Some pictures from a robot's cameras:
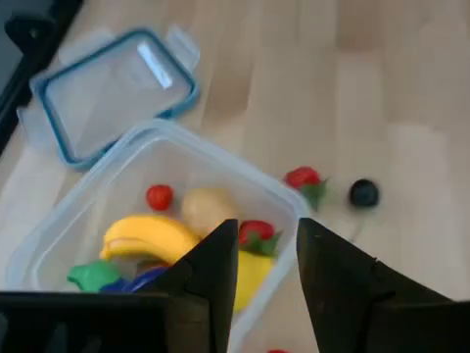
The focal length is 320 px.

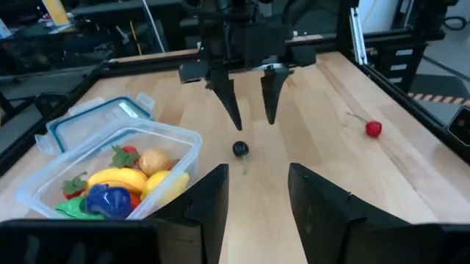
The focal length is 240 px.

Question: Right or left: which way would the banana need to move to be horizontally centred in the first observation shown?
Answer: right

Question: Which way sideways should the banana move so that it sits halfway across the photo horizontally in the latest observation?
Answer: right

